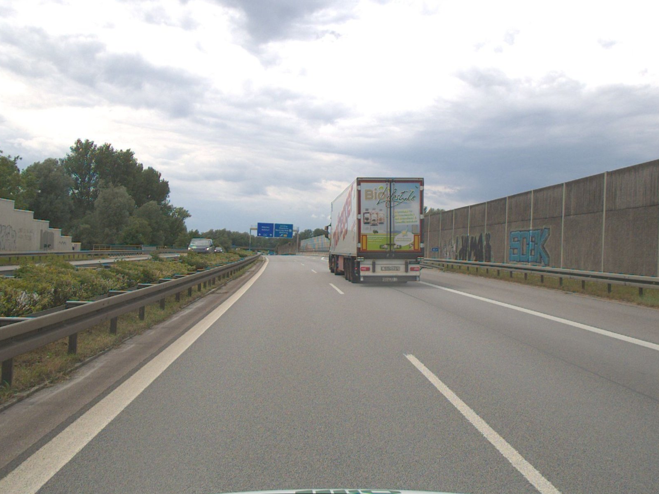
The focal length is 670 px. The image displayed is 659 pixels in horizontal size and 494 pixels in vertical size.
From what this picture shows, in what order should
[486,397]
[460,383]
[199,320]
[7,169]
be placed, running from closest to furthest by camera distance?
[486,397] < [460,383] < [199,320] < [7,169]

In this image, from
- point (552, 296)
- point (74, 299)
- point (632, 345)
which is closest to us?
point (74, 299)

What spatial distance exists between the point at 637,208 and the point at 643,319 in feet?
33.1

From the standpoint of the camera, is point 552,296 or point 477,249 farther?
point 477,249

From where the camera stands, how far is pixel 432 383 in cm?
747

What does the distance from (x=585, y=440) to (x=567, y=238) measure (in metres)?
25.0

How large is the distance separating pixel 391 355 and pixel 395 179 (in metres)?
15.6

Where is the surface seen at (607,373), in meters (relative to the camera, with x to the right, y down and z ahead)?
(3.31, 1.44, 8.01)

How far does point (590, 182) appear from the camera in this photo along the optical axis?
26.9 m

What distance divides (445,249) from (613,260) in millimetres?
27004

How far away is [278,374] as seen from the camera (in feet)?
26.1

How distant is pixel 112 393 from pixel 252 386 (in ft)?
4.79

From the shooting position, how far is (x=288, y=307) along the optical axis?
16.7 m

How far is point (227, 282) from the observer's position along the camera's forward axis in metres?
27.0

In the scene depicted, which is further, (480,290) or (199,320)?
(480,290)

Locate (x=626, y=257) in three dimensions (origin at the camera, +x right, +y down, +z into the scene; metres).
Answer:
(10.40, 0.36, 23.56)

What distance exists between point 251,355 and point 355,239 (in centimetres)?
1736

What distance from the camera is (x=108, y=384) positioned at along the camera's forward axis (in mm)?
7449

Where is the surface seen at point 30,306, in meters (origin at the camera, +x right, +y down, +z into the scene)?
(-3.62, 0.69, 7.96)

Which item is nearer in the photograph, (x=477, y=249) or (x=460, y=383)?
(x=460, y=383)

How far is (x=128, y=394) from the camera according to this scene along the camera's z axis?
6.82 m

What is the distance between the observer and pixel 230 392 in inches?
276

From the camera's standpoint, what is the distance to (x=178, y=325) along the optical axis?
1276 centimetres
